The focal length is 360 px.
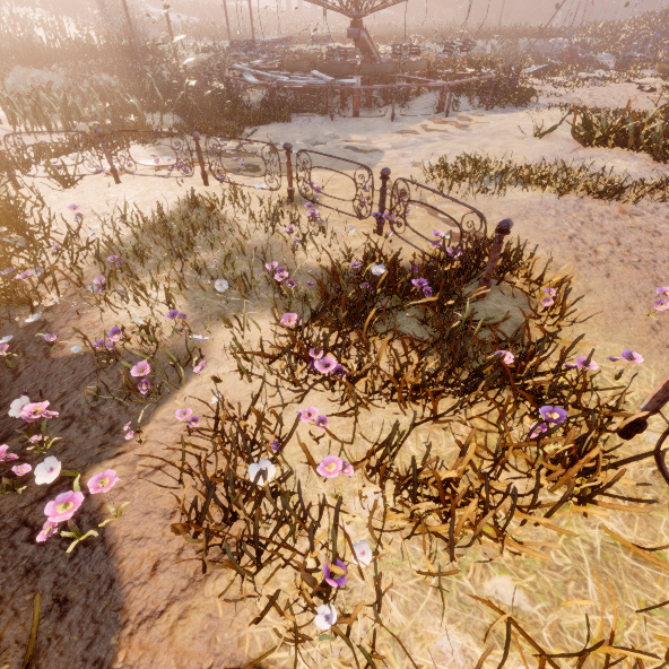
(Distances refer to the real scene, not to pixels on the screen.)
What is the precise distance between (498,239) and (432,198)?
336cm

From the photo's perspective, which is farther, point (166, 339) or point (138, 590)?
point (166, 339)

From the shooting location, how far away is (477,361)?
3.54m

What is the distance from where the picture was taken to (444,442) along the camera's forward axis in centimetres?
285

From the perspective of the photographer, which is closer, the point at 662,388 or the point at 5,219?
the point at 662,388

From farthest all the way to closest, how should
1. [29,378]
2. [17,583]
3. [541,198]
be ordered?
1. [541,198]
2. [29,378]
3. [17,583]

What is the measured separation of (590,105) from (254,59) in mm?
18304

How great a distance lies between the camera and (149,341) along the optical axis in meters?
4.29

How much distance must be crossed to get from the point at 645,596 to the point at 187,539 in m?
2.51

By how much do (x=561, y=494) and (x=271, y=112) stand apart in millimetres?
13441

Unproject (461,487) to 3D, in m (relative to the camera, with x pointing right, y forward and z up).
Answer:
(0.87, 2.52, -1.06)

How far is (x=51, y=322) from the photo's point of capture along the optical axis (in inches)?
182

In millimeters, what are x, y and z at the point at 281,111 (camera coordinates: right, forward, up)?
(-1800, 12267, 7594)

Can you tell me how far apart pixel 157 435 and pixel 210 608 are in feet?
5.34

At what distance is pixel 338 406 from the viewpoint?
3207 mm

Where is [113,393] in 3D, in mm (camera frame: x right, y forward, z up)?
(-2265, 3652, -608)

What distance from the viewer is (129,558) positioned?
2.17 m

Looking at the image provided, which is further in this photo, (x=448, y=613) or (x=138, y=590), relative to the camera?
(x=138, y=590)

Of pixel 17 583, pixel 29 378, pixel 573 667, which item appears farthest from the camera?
pixel 29 378

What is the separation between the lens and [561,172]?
23.4 ft

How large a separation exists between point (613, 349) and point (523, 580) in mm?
2717

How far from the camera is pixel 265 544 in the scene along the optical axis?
2.05 meters

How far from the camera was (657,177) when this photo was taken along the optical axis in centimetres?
742
